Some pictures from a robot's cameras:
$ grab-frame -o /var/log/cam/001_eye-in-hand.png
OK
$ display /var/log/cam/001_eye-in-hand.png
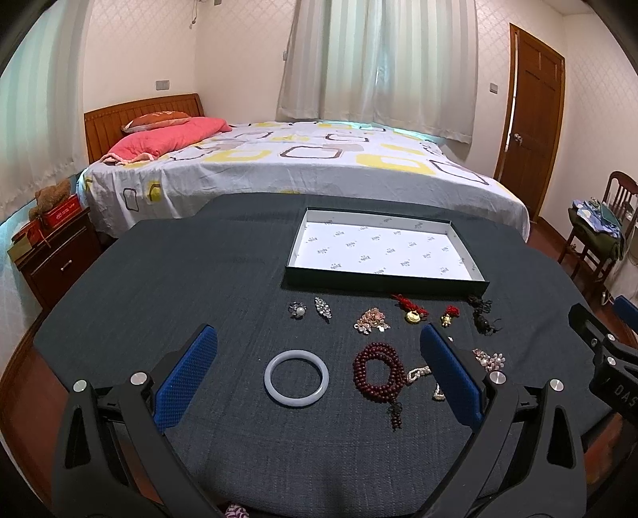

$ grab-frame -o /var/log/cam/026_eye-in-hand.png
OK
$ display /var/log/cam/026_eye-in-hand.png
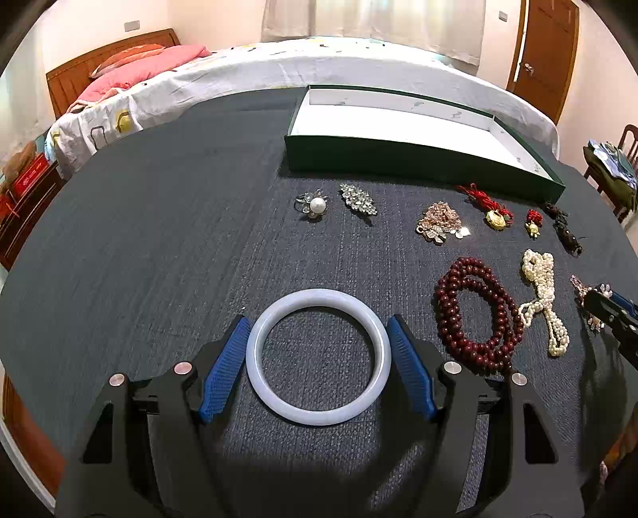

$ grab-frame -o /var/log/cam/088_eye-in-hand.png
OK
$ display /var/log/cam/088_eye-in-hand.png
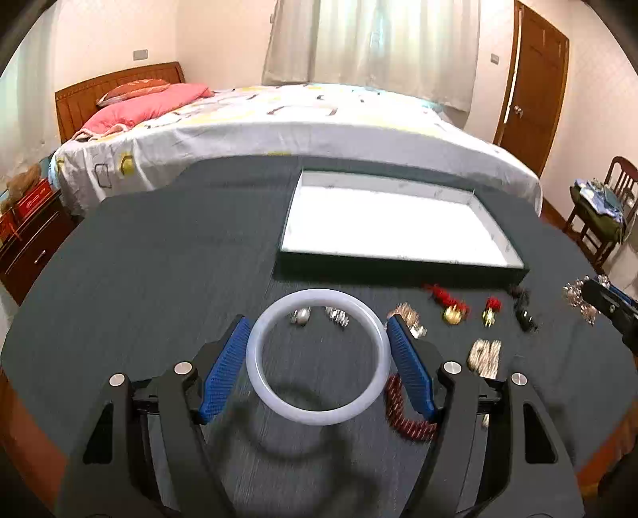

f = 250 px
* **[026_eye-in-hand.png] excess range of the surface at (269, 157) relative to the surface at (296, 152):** 0.034 m
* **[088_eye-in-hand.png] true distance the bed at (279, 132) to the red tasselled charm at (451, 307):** 0.556 m
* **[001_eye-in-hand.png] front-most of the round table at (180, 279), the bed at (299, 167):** the round table
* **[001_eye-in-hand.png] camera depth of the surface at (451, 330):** 0.296 m
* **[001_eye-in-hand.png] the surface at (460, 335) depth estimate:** 0.288 m
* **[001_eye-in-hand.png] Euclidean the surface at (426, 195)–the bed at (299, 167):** 0.393 m
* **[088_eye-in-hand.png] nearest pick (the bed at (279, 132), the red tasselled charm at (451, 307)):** the red tasselled charm
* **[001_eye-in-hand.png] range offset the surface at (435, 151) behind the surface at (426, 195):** 0.592 m
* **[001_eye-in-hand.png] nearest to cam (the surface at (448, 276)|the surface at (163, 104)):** the surface at (448, 276)
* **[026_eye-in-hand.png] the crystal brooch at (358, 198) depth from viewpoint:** 0.174 m
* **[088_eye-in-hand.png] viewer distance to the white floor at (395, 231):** 0.328 m
